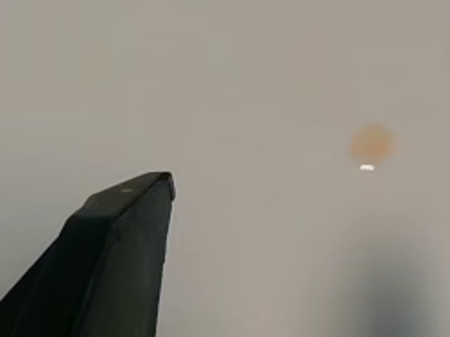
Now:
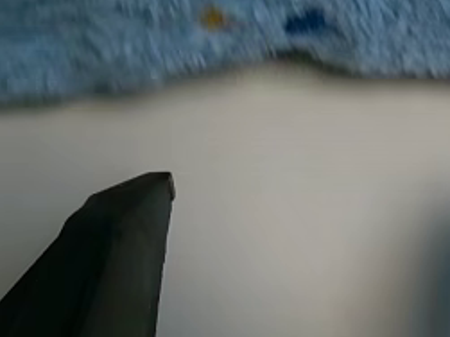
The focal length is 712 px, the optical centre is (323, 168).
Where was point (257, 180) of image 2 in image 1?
out of view
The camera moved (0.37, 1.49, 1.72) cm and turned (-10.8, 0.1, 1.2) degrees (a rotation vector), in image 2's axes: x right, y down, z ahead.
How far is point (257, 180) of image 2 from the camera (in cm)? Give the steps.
Match in image 1: out of view, so can't triangulate
Estimated depth ≈ 15.0 cm
